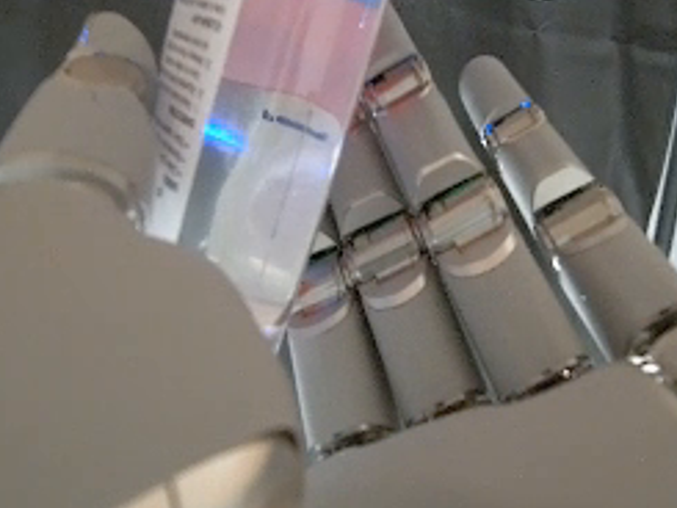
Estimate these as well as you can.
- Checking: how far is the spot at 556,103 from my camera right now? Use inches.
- about 22.7 in
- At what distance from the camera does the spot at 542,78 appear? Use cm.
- about 56.9 cm
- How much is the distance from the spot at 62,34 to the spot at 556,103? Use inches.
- about 16.9 in
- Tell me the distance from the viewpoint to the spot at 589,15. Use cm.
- about 55.9 cm
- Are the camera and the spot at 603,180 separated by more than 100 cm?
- nope
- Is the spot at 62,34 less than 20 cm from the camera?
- nope
